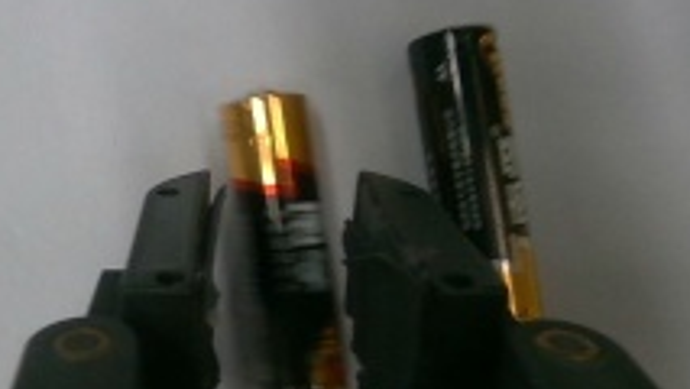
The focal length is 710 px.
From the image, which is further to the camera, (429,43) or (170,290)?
(429,43)

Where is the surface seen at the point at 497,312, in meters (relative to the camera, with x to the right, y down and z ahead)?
(0.015, 0.012, 0.076)

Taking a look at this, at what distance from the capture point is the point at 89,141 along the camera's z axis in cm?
11.5

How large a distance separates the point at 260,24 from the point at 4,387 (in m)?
0.08

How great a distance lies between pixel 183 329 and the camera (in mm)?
73

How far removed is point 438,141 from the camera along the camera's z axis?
118 mm

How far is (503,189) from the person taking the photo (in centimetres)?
11.6

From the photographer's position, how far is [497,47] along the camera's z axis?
119 mm

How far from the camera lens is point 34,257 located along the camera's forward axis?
0.370 ft

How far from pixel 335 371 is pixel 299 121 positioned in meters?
0.04

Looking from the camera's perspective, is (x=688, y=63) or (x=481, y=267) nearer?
(x=481, y=267)

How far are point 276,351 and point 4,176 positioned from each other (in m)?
0.06

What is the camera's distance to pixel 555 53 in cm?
13.2

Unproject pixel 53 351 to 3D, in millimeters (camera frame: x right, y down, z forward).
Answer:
(-28, 15, 65)

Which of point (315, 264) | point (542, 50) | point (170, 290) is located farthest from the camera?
point (542, 50)

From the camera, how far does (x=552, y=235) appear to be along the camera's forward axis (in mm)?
130

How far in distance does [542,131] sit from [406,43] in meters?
0.03

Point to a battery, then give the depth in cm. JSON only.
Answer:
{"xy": [280, 247], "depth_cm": 10.1}
